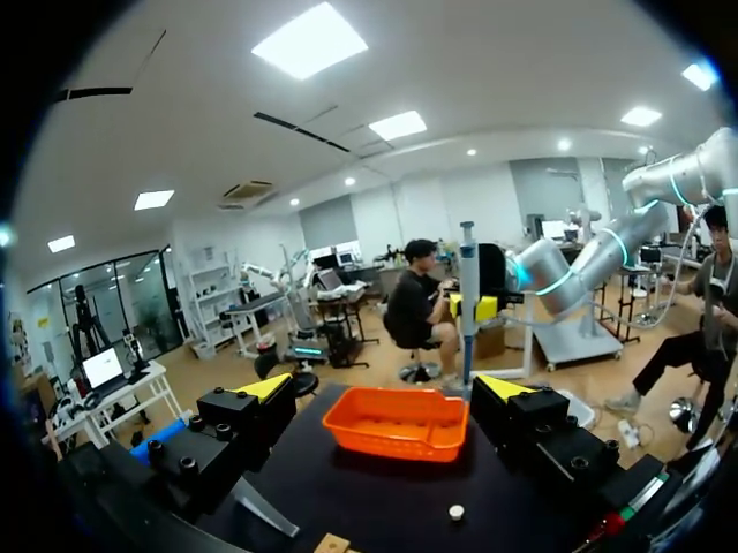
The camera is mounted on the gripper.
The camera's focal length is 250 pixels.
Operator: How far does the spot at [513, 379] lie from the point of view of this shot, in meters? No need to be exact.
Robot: 1.7 m from the camera.
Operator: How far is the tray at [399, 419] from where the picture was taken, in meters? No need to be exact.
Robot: Somewhere near 0.5 m.
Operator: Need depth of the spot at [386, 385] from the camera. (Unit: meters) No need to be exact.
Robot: Estimated at 2.0 m.
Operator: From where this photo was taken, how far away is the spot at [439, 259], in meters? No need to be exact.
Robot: 3.8 m or so.
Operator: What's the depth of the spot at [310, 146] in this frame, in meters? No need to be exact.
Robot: Approximately 2.7 m.
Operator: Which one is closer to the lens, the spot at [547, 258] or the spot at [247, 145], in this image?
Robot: Pretty sure it's the spot at [547, 258].
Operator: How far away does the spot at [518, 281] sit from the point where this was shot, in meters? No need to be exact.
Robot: 0.5 m from the camera.
